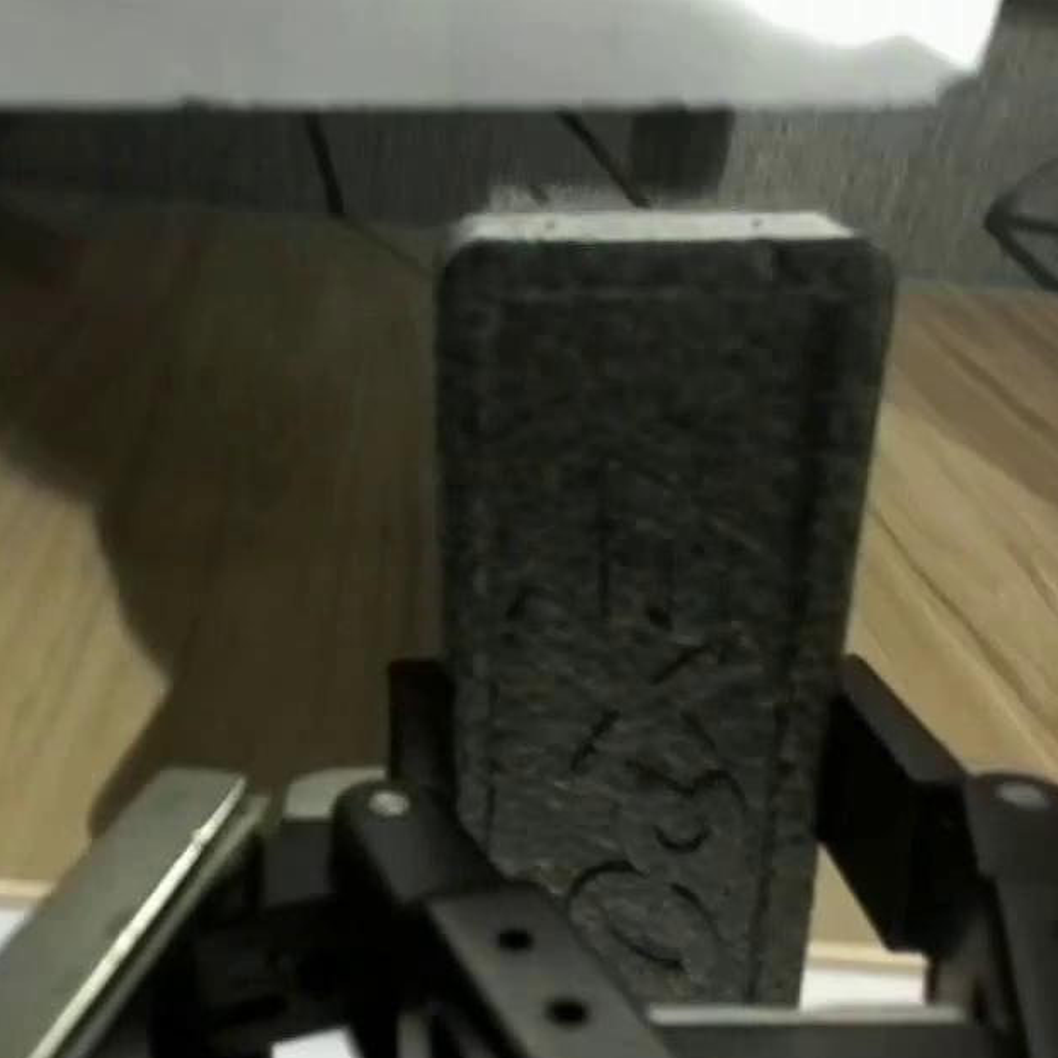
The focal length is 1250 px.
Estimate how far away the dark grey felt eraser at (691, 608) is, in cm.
15.0
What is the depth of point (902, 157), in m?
1.043
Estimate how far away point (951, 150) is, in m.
1.041
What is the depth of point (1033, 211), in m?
1.067
